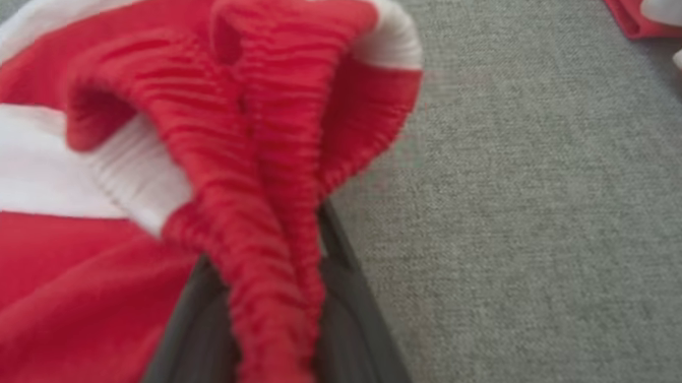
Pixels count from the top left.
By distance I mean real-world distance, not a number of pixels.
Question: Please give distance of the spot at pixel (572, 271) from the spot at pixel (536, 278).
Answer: 0.9 centimetres

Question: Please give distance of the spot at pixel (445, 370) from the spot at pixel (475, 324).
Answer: 1.3 centimetres

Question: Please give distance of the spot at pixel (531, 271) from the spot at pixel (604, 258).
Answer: 1.8 centimetres

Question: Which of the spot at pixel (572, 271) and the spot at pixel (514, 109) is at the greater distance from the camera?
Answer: the spot at pixel (514, 109)

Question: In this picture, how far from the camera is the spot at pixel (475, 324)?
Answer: 11.5 centimetres

